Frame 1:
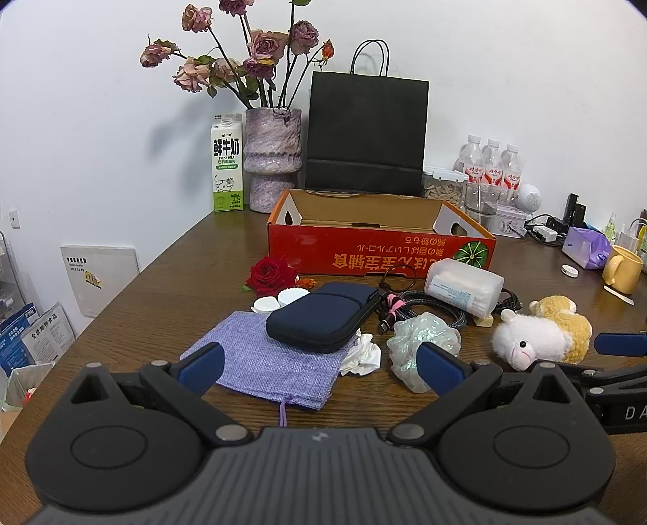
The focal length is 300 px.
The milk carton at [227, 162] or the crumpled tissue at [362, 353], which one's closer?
crumpled tissue
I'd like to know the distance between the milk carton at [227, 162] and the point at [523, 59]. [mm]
845
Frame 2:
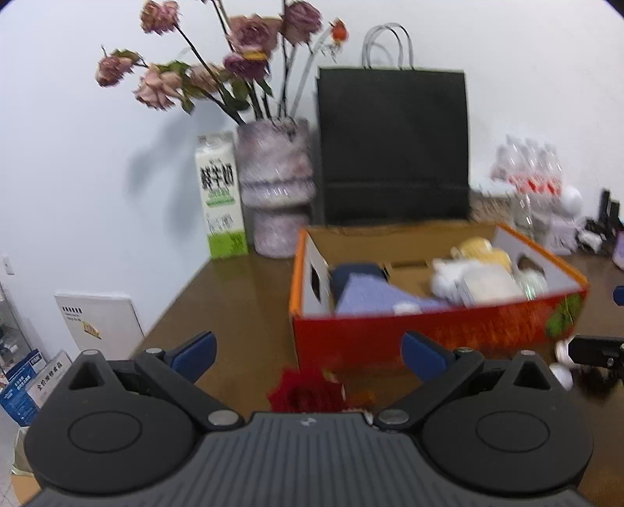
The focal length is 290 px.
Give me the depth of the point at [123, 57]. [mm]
314
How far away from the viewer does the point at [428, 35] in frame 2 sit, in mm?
421
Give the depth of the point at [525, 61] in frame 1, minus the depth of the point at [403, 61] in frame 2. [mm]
81
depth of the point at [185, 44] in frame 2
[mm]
456
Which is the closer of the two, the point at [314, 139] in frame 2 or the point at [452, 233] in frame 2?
point at [452, 233] in frame 2
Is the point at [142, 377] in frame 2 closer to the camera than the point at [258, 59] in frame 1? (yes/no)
yes
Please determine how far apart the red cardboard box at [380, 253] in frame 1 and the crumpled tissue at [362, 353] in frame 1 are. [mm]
183
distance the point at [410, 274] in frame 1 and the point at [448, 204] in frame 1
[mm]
237
